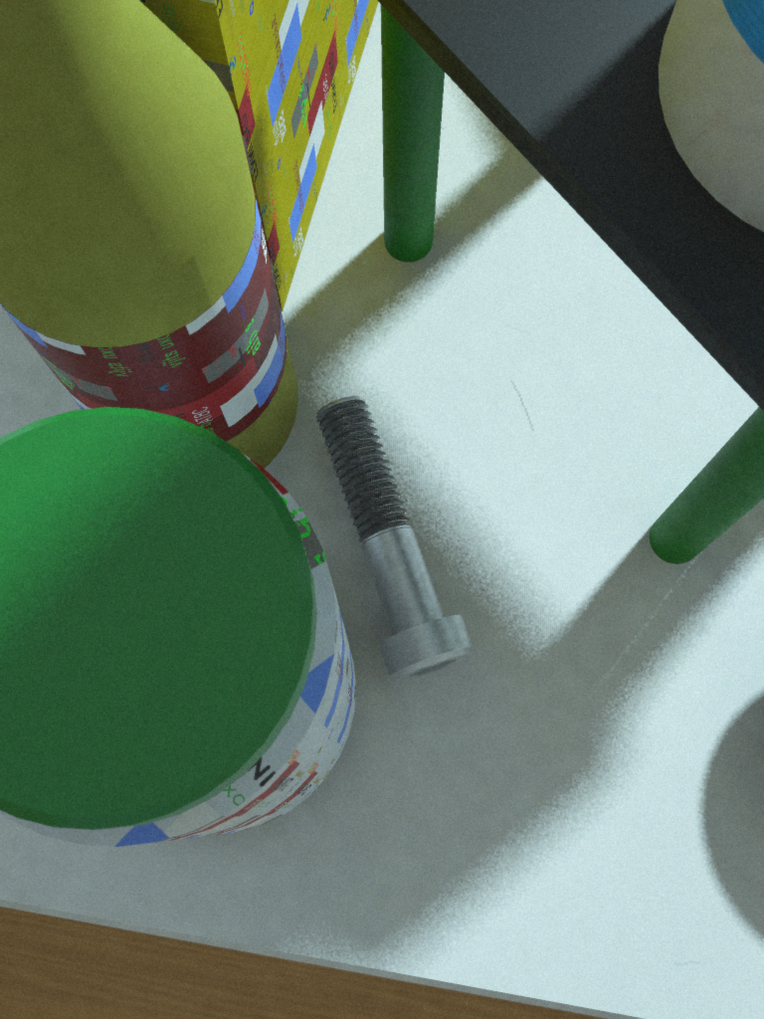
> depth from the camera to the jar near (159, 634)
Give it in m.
0.196 meters.
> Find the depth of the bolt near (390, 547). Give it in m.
0.327 meters.
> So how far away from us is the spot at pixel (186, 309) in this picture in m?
0.237 meters.
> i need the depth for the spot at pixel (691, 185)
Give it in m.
0.236 meters.
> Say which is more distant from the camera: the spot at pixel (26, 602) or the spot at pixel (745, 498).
The spot at pixel (745, 498).
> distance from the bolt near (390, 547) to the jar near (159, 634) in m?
0.138 meters.
